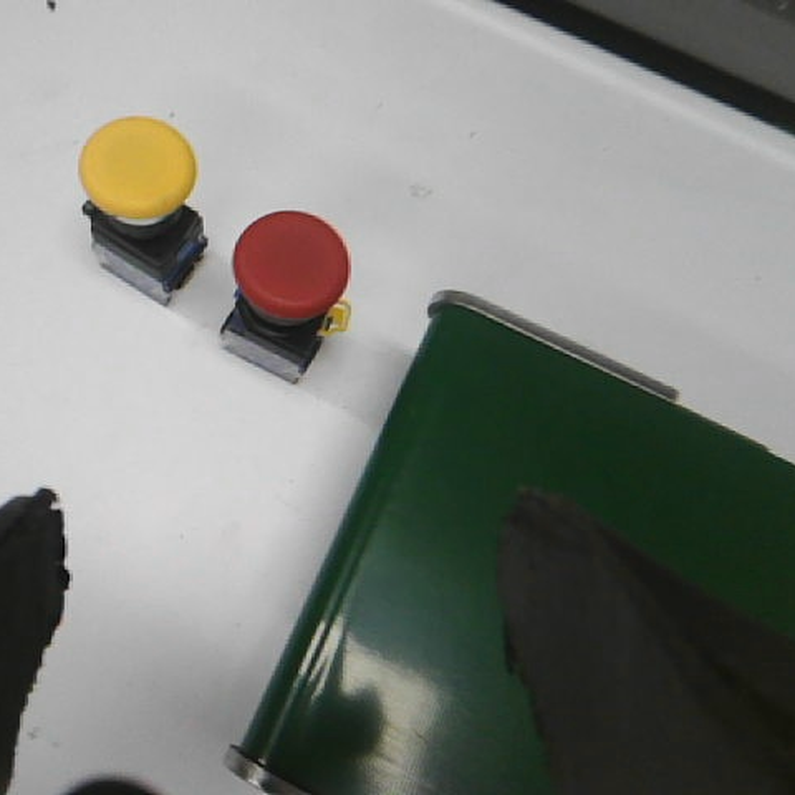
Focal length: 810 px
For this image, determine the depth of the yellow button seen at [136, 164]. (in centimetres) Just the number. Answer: 27.0
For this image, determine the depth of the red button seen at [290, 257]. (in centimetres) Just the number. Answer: 26.5
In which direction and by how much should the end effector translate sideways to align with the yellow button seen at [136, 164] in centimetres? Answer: 4.7 to the left
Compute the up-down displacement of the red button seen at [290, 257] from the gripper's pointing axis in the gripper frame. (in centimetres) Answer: 1.1 up
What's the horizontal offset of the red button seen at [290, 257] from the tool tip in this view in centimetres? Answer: 0.4 to the right
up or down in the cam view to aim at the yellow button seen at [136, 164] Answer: up
